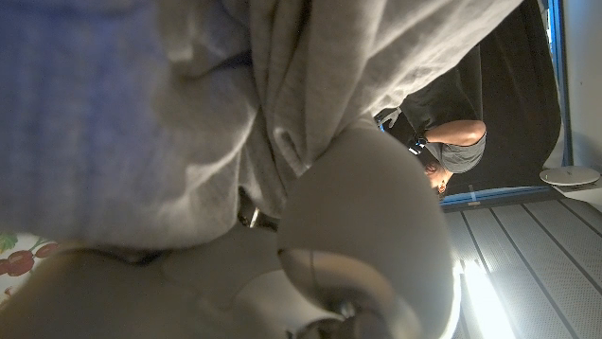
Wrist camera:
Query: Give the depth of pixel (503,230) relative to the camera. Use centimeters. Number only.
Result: 164.0
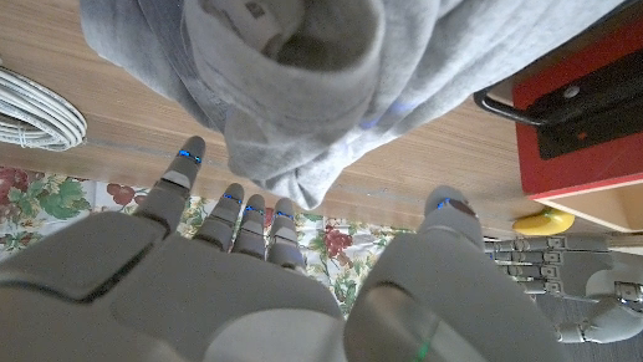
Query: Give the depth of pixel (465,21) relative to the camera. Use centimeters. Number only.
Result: 9.2
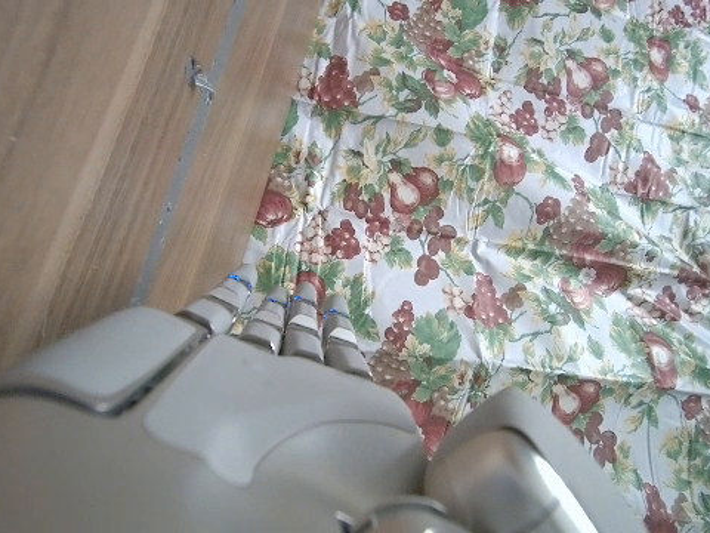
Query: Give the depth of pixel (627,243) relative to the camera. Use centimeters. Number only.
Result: 57.0
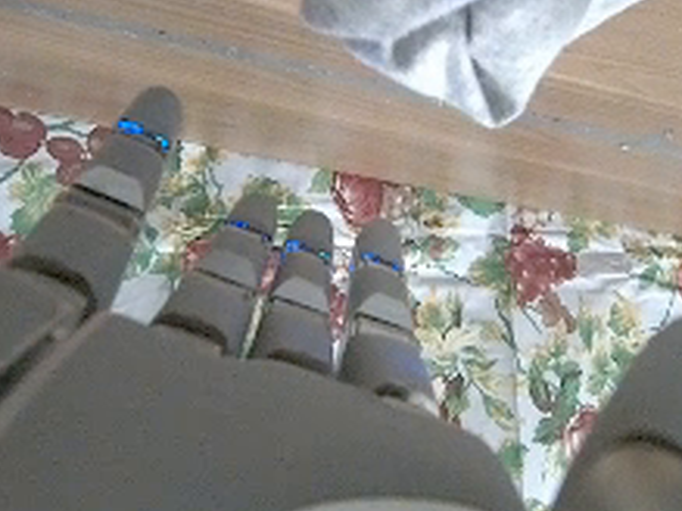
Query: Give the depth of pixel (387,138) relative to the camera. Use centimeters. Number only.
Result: 58.6
